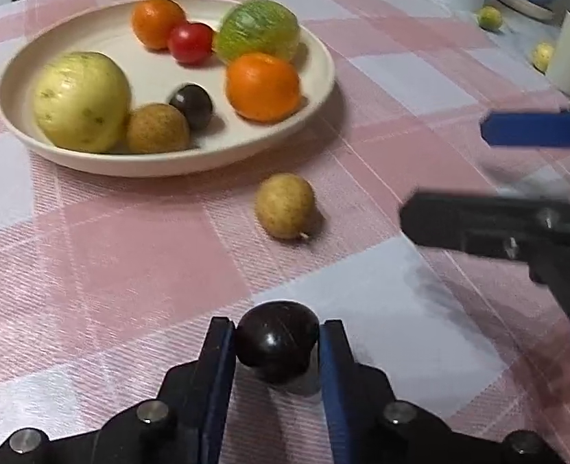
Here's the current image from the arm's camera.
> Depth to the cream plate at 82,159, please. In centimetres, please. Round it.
18 cm
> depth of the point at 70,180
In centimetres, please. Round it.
21 cm
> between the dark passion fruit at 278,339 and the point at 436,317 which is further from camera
the point at 436,317
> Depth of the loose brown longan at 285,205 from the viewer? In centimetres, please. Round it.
19 cm
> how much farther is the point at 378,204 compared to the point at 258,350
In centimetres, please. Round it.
10 cm
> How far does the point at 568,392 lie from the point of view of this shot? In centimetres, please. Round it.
14 cm
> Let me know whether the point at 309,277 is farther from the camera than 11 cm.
yes
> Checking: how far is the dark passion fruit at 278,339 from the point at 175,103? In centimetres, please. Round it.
16 cm
